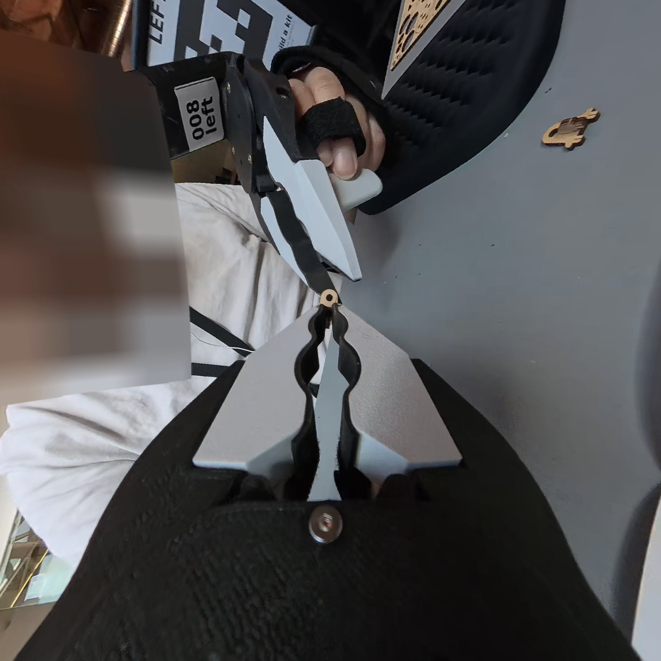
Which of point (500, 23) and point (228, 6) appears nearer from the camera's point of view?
point (500, 23)

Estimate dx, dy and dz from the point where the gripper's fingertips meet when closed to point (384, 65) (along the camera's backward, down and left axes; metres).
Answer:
(-0.767, -0.867, -0.180)

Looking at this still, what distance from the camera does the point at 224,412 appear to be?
76mm

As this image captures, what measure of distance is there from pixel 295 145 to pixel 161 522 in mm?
156

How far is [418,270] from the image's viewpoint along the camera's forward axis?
8.04 inches

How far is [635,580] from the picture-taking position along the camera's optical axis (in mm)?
85

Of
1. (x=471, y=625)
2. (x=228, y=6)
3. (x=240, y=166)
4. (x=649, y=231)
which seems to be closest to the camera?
(x=471, y=625)

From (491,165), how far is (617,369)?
134mm

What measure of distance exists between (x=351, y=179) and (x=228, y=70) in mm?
103

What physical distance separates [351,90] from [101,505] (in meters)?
0.457

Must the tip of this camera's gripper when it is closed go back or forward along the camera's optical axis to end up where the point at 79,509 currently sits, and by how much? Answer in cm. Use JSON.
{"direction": "forward", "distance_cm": 14.1}

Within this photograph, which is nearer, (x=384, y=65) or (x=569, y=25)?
(x=569, y=25)

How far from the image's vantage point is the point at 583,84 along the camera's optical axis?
5.23 inches

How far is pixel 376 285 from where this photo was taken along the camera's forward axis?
0.247m

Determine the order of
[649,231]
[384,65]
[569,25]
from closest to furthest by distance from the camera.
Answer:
[649,231]
[569,25]
[384,65]

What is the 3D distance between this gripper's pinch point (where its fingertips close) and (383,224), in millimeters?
149

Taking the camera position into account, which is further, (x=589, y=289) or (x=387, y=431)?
(x=589, y=289)

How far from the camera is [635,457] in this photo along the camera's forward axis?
0.091 m

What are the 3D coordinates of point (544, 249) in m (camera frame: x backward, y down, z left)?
(-0.131, -0.038, -0.101)

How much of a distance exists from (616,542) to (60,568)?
19.276 ft

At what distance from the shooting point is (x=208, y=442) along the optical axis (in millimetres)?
68

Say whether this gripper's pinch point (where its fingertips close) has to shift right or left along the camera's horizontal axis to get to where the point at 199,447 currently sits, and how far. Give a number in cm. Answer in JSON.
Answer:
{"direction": "left", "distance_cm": 3.0}

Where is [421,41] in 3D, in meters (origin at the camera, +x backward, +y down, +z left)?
(-0.279, -0.290, -0.091)

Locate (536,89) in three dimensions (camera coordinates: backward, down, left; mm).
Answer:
(-154, -133, -114)

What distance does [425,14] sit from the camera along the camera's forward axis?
0.913ft

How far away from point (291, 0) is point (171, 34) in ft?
0.755

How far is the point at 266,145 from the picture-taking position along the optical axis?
0.534ft
